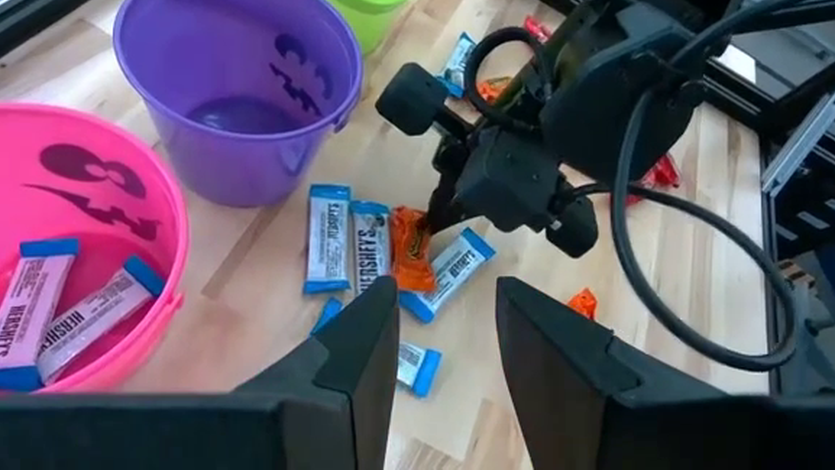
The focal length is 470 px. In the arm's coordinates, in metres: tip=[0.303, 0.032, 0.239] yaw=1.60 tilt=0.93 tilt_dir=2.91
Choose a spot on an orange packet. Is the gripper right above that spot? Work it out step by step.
Orange packet: at (410, 236)
Going straight down, the gripper lands at: (303, 422)
Error right in the image ≈ 0.068 m
Error up in the image ≈ 0.141 m
Image right, in the arm's axes = (cos(yaw), sin(yaw)) = (cos(1.60), sin(1.60)) = (-0.029, 1.000)
Image up, in the arm's axes = (-sin(yaw), cos(yaw)) = (-1.000, -0.029)
Move = error right * image right + error up * image up = 0.068 * (-0.029, 1.000) + 0.141 * (-1.000, -0.029) = (-0.143, 0.064) m
New position = tip + move = (0.303, 0.032) + (-0.143, 0.064) = (0.160, 0.096) m
Distance to move = sqrt((-0.143)^2 + 0.064^2) = 0.157 m
Lined up (within 0.02 m)? 0.157 >= 0.02, so no
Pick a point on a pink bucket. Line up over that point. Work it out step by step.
Pink bucket: at (52, 175)
Going straight down, the gripper lands at: (303, 422)
Error right in the image ≈ -0.166 m
Error up in the image ≈ 0.116 m
Image right, in the arm's axes = (cos(yaw), sin(yaw)) = (cos(1.60), sin(1.60)) = (-0.029, 1.000)
Image up, in the arm's axes = (-sin(yaw), cos(yaw)) = (-1.000, -0.029)
Move = error right * image right + error up * image up = -0.166 * (-0.029, 1.000) + 0.116 * (-1.000, -0.029) = (-0.111, -0.169) m
New position = tip + move = (0.303, 0.032) + (-0.111, -0.169) = (0.192, -0.137) m
Distance to move = sqrt((-0.111)^2 + (-0.169)^2) = 0.202 m
Lined up before the move (within 0.02 m)? 0.202 >= 0.02, so no
